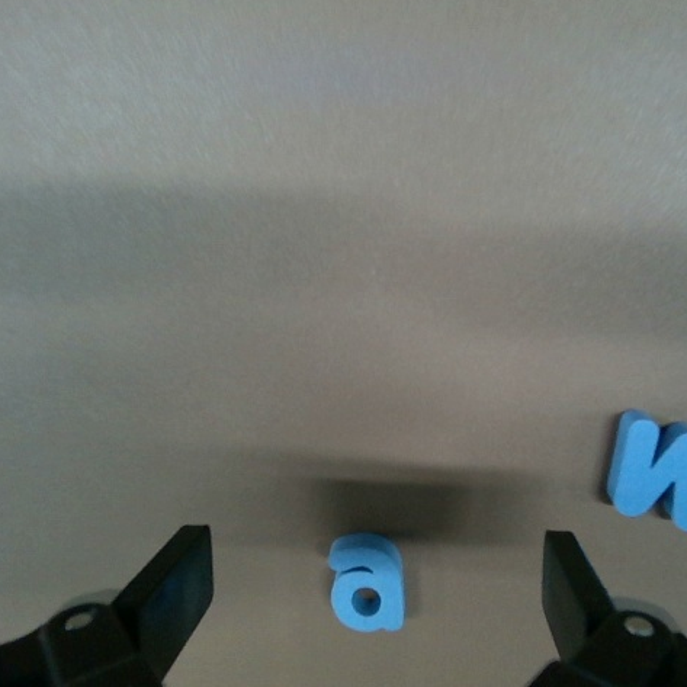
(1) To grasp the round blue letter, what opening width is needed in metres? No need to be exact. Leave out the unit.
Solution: 0.02
